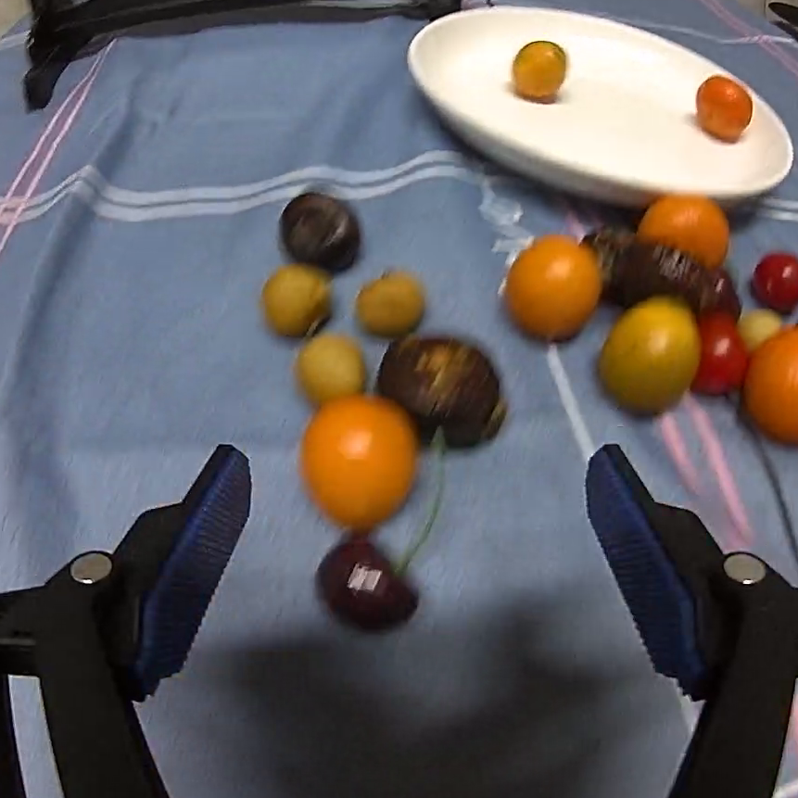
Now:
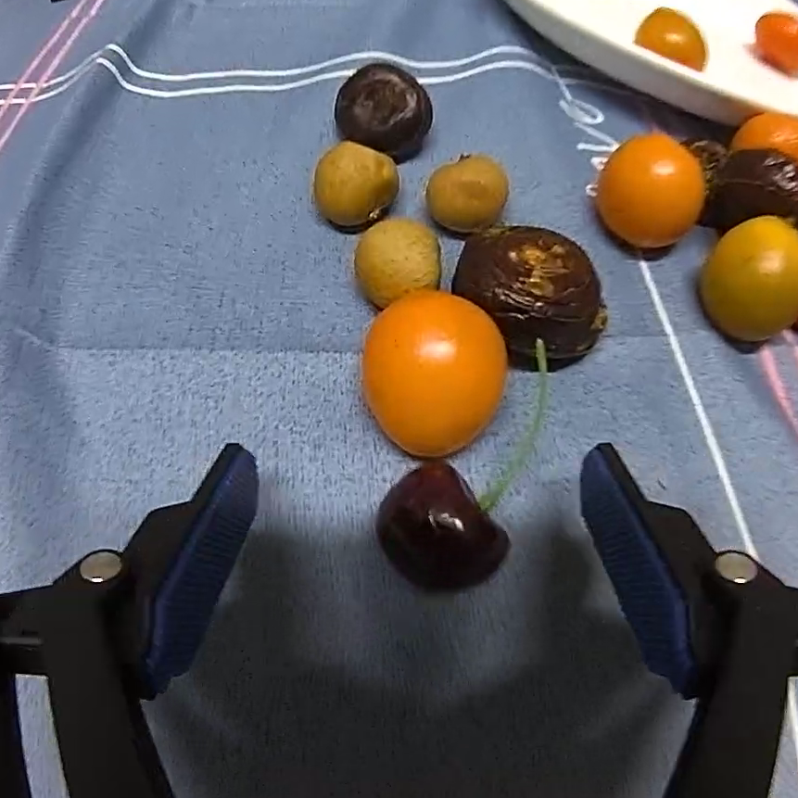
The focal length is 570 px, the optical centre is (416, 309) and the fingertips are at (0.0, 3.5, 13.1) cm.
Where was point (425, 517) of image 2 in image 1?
[346, 581]
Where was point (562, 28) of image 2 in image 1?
[481, 135]
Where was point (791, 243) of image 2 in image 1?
[678, 322]
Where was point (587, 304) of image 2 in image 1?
[485, 399]
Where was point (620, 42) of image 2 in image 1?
[532, 146]
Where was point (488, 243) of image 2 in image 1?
[402, 352]
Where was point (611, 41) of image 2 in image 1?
[524, 145]
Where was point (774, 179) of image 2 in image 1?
[661, 267]
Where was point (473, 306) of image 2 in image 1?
[391, 404]
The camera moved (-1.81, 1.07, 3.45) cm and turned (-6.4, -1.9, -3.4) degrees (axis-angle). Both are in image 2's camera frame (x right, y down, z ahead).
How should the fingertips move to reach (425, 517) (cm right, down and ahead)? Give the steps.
In image 1: (346, 581)
Lens distortion: too large to triangulate
Depth by eye ≈ 10.9 cm
Right of the camera ≈ 0.2 cm
Down from the camera ≈ 4.2 cm
From the fingertips = (right, down, depth) - fingertips = (0.2, 4.2, 10.9) - (0.0, 3.5, 13.1) = (0.2, 0.7, -2.2) cm
Between the fingers? yes
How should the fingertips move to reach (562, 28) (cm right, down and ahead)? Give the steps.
In image 1: (481, 135)
Lens distortion: too large to triangulate
Depth by eye ≈ 22.3 cm
Right of the camera ≈ 6.4 cm
Down from the camera ≈ -12.3 cm
From the fingertips = (right, down, depth) - fingertips = (6.4, -12.3, 22.3) - (0.0, 3.5, 13.1) = (6.4, -15.8, 9.2) cm
Between the fingers? no
